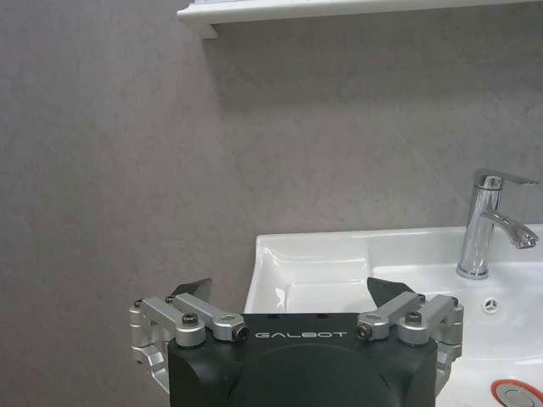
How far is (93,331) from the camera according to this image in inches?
29.67

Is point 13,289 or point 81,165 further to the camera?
point 13,289

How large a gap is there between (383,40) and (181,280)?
23.47 inches

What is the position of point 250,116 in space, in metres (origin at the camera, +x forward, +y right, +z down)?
(0.605, -0.039, -0.165)

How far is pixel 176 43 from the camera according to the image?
57.7 centimetres

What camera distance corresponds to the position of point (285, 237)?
2.127ft

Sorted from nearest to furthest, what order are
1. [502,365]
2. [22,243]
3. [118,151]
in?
[502,365]
[118,151]
[22,243]

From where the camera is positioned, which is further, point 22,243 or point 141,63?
point 22,243

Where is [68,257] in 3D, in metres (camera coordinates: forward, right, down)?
(0.703, -0.432, 0.104)

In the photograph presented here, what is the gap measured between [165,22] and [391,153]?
46.0 cm

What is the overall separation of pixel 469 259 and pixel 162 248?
0.582m

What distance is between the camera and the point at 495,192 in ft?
1.750

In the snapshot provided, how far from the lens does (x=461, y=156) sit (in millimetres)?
611

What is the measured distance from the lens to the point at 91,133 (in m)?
0.628

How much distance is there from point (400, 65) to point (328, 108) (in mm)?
140

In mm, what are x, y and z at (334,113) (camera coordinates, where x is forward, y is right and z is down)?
(597, 111, -169)

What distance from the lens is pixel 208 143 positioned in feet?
2.039

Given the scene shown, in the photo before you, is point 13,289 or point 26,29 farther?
point 13,289

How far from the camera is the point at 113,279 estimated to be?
28.06 inches

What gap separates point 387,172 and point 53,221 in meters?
0.672

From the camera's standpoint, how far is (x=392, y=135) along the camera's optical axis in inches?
23.78

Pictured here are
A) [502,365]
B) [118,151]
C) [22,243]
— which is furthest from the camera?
[22,243]

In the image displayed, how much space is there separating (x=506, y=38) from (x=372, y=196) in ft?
1.116
